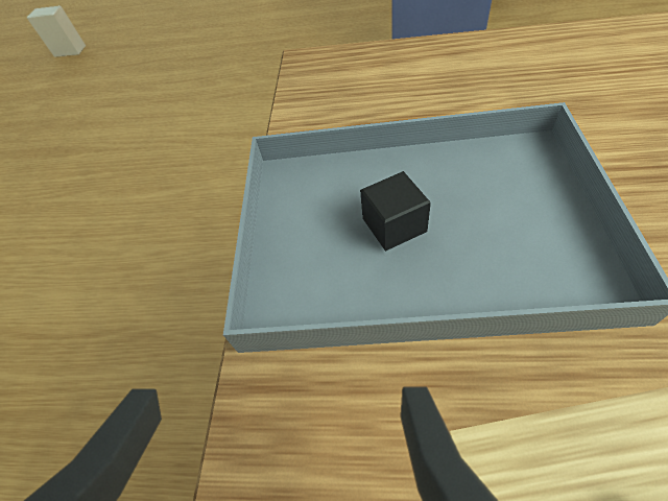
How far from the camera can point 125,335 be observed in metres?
1.105

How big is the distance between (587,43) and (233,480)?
368mm

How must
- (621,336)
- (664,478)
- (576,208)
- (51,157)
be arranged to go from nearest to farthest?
(664,478) < (621,336) < (576,208) < (51,157)

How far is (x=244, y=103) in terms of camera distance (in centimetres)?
167.4

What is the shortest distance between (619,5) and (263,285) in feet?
7.574

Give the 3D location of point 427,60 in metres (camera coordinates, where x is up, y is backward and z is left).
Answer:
(0.149, -0.314, -0.073)

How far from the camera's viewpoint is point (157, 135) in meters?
1.620

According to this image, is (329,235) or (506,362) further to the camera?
(329,235)

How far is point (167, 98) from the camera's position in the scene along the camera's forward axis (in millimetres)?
1766

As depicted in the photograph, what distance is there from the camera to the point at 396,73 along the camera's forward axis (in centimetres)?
30.9

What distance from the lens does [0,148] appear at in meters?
1.694

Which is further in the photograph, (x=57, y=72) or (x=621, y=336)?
(x=57, y=72)

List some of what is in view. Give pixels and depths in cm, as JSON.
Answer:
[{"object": "tray", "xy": [474, 252], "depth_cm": 20.5}, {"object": "cube", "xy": [395, 210], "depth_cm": 19.4}]

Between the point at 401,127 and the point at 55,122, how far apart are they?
2.031 metres

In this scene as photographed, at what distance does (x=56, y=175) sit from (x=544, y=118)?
5.840ft

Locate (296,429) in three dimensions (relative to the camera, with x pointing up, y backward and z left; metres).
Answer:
(-0.075, -0.168, 0.016)

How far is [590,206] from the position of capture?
0.213m

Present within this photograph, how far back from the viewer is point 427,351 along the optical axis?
0.181m
